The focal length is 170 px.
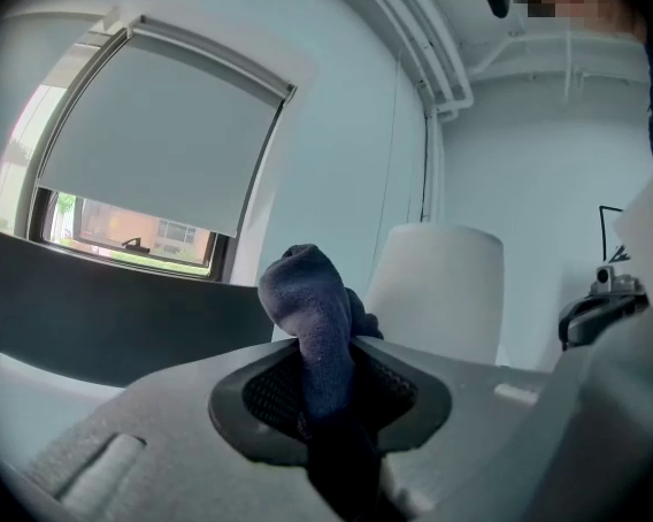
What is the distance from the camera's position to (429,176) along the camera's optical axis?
1094 mm

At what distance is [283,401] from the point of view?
0.08 meters

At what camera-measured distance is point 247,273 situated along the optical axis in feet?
1.44

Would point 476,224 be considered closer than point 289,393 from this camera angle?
No

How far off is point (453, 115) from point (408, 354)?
6.762 feet

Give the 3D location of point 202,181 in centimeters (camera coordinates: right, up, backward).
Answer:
(-37.9, 23.9, -43.7)

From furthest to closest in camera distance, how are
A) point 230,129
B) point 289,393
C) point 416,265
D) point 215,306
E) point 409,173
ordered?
1. point 409,173
2. point 230,129
3. point 215,306
4. point 416,265
5. point 289,393

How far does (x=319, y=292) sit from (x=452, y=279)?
9.1cm

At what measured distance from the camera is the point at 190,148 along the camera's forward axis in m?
0.39

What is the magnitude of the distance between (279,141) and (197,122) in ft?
0.93

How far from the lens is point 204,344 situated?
265mm

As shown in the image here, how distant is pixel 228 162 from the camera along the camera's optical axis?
18.66 inches

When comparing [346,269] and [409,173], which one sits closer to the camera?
[346,269]

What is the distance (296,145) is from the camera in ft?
1.43

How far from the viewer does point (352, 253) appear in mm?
662

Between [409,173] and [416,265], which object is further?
[409,173]

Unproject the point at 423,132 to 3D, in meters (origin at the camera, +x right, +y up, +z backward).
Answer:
(0.791, 1.049, -1.096)

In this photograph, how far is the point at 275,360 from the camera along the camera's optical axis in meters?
0.08

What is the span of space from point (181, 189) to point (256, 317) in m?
0.44

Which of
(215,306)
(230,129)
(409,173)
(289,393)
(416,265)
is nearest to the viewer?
(289,393)

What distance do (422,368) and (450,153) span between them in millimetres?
1819

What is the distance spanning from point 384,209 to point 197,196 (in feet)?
2.47

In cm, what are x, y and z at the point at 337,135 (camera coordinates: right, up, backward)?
(3.6, 44.9, -53.2)
